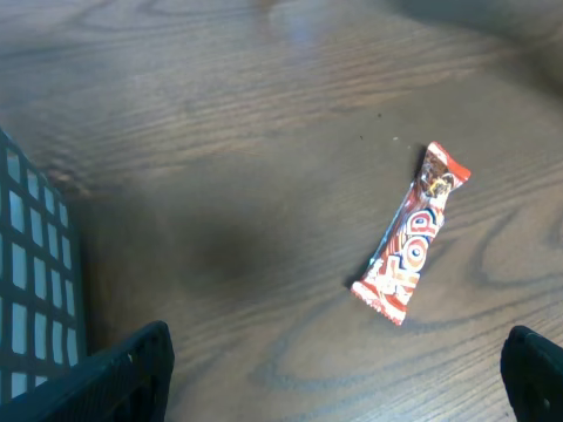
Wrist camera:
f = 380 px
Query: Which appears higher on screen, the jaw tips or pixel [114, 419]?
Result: the jaw tips
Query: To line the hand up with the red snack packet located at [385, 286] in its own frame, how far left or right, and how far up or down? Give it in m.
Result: 0.041 m right / 0.138 m down
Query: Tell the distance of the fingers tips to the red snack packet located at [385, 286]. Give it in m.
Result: 0.251 m
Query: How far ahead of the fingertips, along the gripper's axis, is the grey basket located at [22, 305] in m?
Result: 0.092 m
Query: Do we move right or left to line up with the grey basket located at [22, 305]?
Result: left
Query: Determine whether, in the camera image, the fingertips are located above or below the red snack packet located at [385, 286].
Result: below
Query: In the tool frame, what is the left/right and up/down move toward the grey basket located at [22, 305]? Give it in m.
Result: 0.174 m left / 0.065 m down
